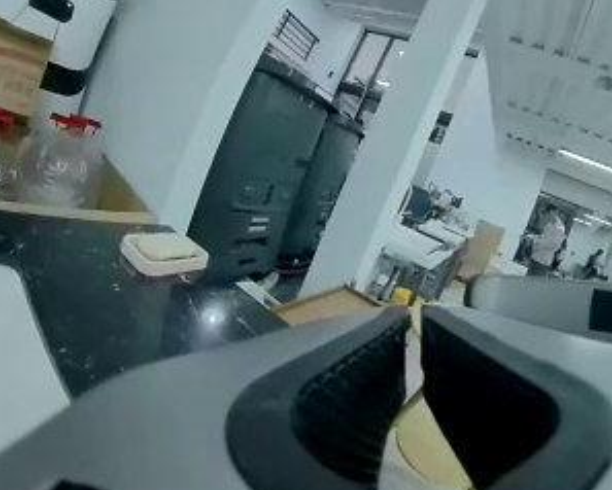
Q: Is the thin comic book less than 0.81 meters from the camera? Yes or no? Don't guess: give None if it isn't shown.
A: None
Q: What's the distance to the point at [398, 110] from the camera position?
A: 1.30 meters.
Q: Looking at this photo, what's the depth of the soap? Don't guess: give None if it isn't shown.
A: 0.50 meters.
